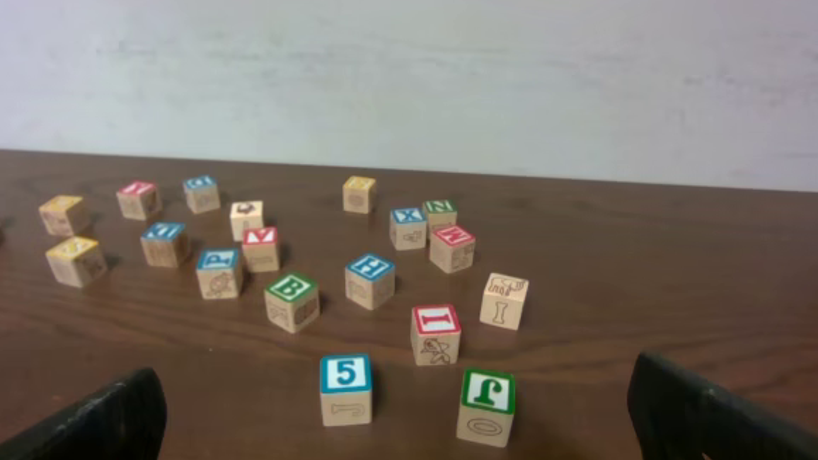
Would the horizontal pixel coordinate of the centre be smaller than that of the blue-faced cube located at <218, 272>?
no
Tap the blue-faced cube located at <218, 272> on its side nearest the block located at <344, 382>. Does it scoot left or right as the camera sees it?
left
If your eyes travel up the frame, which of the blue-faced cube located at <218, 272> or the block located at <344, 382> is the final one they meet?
the blue-faced cube
